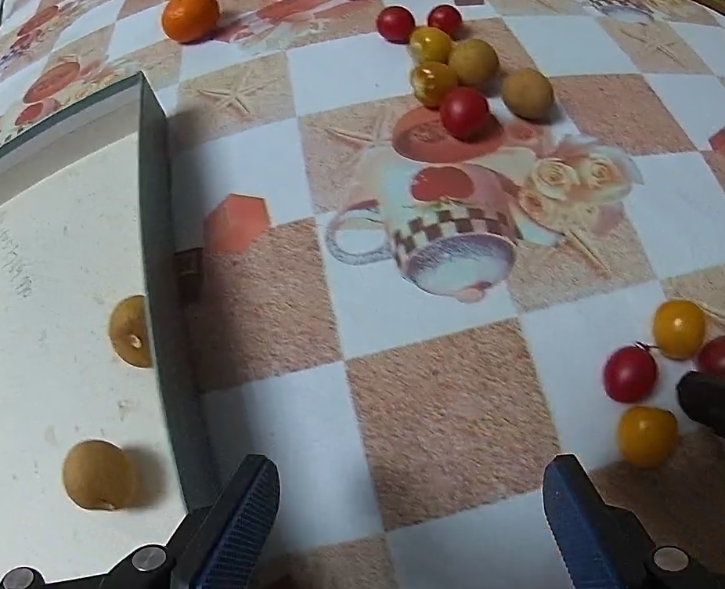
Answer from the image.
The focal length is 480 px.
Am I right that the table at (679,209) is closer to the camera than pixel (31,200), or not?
Yes.

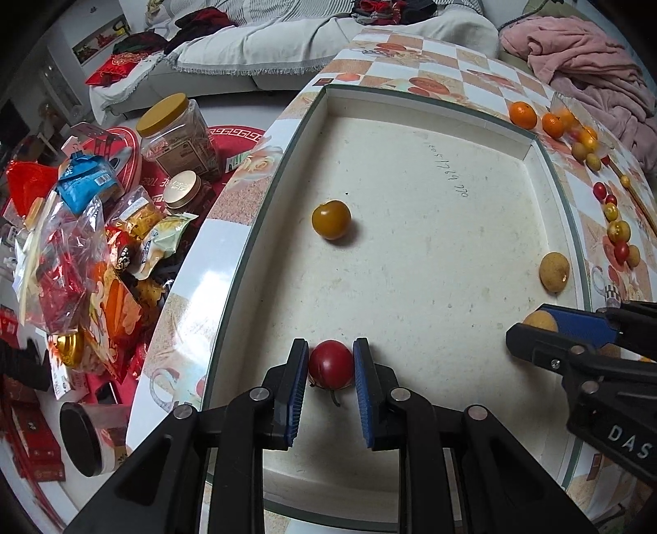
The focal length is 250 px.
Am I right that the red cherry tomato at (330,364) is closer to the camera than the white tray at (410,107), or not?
Yes.

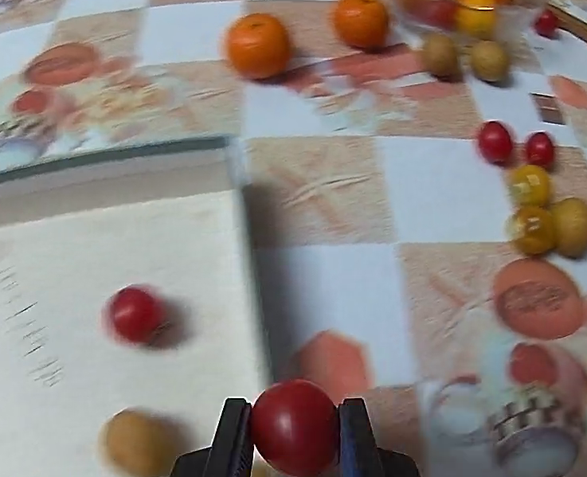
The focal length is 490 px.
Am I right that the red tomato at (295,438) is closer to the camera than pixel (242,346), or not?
Yes.

